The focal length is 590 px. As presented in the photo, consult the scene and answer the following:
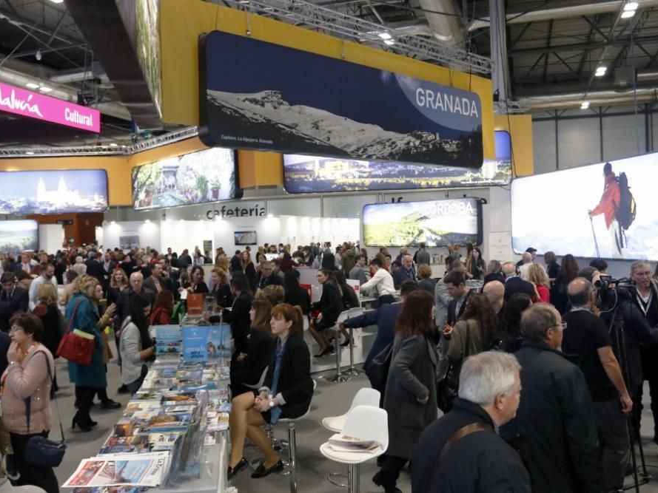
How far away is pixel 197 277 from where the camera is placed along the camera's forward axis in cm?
810

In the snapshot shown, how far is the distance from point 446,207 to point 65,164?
1153cm

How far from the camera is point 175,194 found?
610 inches

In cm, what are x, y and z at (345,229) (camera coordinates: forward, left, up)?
(1754, -48, 51)

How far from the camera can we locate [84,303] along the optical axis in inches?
227

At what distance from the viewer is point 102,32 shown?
222 centimetres

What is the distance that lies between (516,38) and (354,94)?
501 inches

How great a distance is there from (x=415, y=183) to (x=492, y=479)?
533 inches

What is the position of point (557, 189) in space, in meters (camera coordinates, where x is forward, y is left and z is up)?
(11.10, -4.28, 1.07)

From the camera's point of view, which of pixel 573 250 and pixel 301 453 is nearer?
pixel 301 453

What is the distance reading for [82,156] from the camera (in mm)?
17902

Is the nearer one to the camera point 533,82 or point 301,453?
point 301,453

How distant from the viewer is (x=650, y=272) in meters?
4.99

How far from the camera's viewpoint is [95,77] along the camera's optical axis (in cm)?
1431

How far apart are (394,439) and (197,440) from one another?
1.51 m

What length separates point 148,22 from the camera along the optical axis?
3198mm

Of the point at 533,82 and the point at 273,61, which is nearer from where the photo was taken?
the point at 273,61

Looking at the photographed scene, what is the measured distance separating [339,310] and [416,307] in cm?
344

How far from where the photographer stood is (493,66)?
7728mm

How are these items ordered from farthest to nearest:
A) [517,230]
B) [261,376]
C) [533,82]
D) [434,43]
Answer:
[533,82] → [517,230] → [434,43] → [261,376]

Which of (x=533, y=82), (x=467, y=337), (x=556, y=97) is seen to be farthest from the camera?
(x=533, y=82)

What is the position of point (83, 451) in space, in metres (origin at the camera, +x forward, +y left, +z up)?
(5.38, 2.26, -1.88)

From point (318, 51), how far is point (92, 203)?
48.0ft
